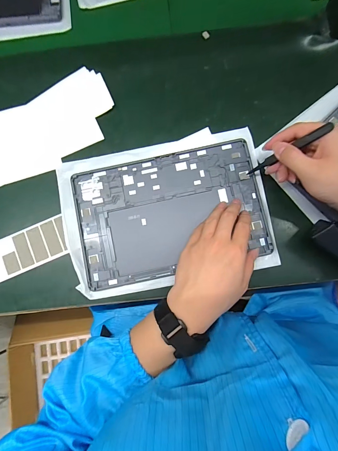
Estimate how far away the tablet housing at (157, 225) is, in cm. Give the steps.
Opposite edges: (79, 234), (260, 195)
True span ≈ 26.0 cm
Apparent span = √((260 - 79)² + (234 - 195)²) = 185 px
Focal length ≈ 270 px
Distance from the camera = focal length × true span / apparent span = 270 × 26.0 / 185 = 37.9 cm
